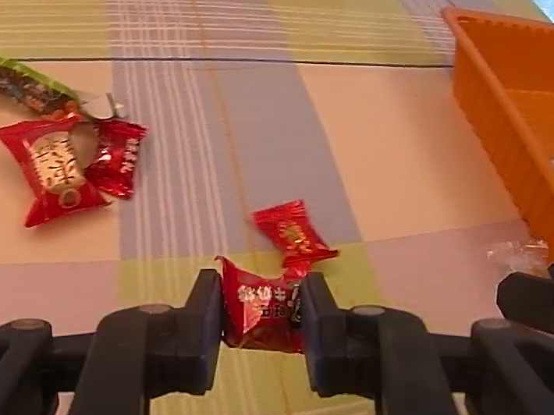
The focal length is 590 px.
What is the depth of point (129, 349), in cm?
8.5
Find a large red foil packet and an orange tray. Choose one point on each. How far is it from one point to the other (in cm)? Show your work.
Large red foil packet: at (261, 306), depth ≈ 13.4 cm
Orange tray: at (538, 91), depth ≈ 53.0 cm
Gap across the image ≈ 28.4 cm
Depth gap = 53.0 - 13.4 = 39.6 cm
Straight-line distance = √(gap across the image² + depth gap²) = √(28.4² + 39.6²) = 48.7 cm
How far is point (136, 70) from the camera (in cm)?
42.7
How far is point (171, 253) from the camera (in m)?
0.325
